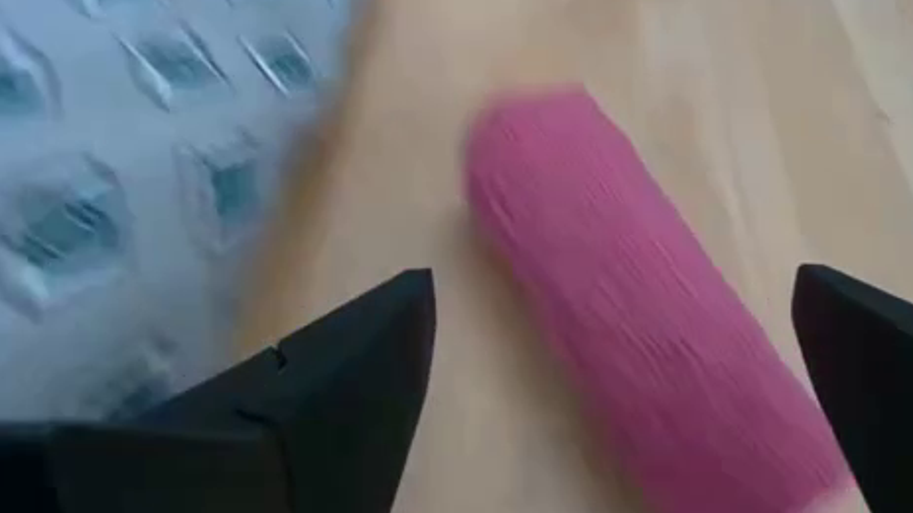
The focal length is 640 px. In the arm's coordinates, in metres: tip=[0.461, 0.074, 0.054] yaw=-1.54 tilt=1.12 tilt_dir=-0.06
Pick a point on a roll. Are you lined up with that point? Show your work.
Roll: pixel (637, 298)
Spot straight below the gripper: (585, 358)
Error right in the image ≈ 0.009 m
Error up in the image ≈ 0.008 m
Image right, in the arm's axes = (cos(yaw), sin(yaw)) = (cos(-1.54), sin(-1.54)) = (0.031, -1.000)
Image up, in the arm's axes = (-sin(yaw), cos(yaw)) = (1.000, 0.031)
Move = error right · image right + error up · image up = 0.009 · (0.031, -1.000) + 0.008 · (1.000, 0.031) = (0.008, -0.009) m
Target = tip + move = (0.461, 0.074) + (0.008, -0.009) = (0.469, 0.065) m
Length of the move = √(0.008² + (-0.009)²) = 0.012 m
Lined up (within 0.02 m)? 0.012 < 0.02, so yes
